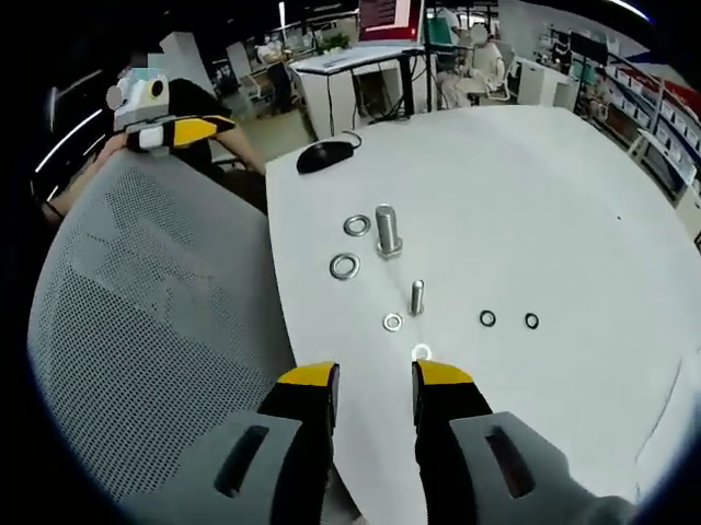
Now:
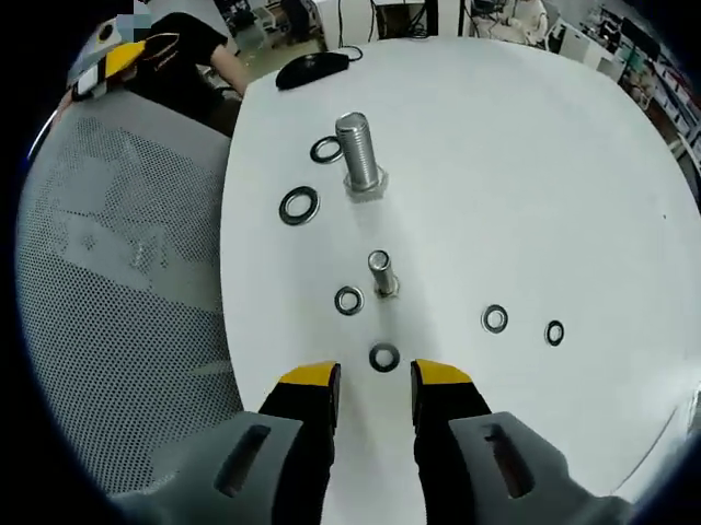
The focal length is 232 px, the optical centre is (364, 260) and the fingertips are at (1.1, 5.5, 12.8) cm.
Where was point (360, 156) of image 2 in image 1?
[389, 231]
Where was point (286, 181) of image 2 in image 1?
[328, 249]
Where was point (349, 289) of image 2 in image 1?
[392, 314]
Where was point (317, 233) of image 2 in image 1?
[361, 284]
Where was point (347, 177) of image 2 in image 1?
[377, 245]
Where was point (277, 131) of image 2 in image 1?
[310, 211]
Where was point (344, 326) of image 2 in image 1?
[392, 339]
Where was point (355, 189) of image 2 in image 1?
[384, 252]
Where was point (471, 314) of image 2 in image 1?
[471, 318]
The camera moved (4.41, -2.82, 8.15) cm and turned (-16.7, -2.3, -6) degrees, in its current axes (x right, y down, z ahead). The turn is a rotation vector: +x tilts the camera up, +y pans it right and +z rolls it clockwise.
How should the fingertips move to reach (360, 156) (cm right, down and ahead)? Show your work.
In image 1: (389, 231)
Lens distortion: small
With the camera's turn undone = (389, 231) rotated by (16.7, 2.3, 6) degrees = (408, 161)
Disparity in x = 408 − 360 = 48 px
Pixels from centre = 408 − 364 = 44 px
Depth = (focal length × move right − pixels from centre × move ahead) / disparity = (232 × 4.41 − 44 × 8.15) / 48 = (1023.12 − 358.6) / 48 = 664.52 / 48 = 13.8 cm
Right of the camera ≈ -0.2 cm
Down from the camera ≈ -6.7 cm
From the fingertips = (right, down, depth) − fingertips = (-0.2, -6.7, 13.8) − (1.1, 5.5, 12.8) = (-1.3, -12.2, 1.0) cm
If I closed now, would that point be between the fingertips? no
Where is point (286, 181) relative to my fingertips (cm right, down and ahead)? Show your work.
In image 1: (328, 249)
Lens distortion: too large to triangulate
Depth by eye ≈ 19.4 cm
Right of the camera ≈ -7.2 cm
Down from the camera ≈ -7.3 cm
From the fingertips = (right, down, depth) − fingertips = (-7.2, -7.3, 19.4) − (1.1, 5.5, 12.8) = (-8.3, -12.8, 6.6) cm
If I closed now, would that point be between the fingertips? no
